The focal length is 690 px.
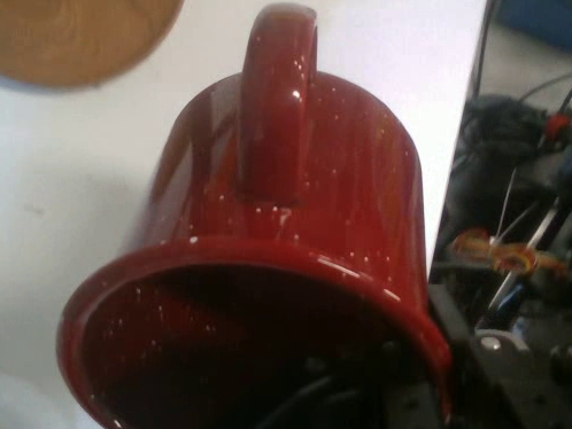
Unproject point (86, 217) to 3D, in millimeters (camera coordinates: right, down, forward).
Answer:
(-114, 2, 400)

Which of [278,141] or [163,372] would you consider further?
[163,372]

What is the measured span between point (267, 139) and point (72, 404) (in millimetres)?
314

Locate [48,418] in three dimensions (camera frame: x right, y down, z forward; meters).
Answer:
(-0.123, 0.106, 0.365)

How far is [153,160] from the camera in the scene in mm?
405

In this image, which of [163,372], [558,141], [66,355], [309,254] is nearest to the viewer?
[309,254]

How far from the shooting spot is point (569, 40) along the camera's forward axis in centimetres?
99.7

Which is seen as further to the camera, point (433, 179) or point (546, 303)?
point (546, 303)

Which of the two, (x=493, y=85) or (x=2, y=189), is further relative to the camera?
(x=493, y=85)

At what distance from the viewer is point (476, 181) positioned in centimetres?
78.1

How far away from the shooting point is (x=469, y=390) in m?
0.137

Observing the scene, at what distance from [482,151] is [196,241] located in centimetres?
71.2

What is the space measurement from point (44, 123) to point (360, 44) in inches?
7.53

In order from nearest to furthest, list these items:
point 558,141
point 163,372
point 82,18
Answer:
point 163,372 → point 82,18 → point 558,141

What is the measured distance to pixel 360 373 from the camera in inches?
5.35

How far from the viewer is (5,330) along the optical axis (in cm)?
39.3

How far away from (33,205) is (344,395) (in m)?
0.308

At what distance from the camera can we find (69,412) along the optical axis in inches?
15.58

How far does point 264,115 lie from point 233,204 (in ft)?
0.064

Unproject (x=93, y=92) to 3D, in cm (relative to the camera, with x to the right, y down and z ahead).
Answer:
(-11.1, -7.1, 40.2)

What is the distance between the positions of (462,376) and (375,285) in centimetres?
2.9

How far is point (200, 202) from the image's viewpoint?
0.142 meters

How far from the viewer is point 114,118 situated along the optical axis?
0.403 metres
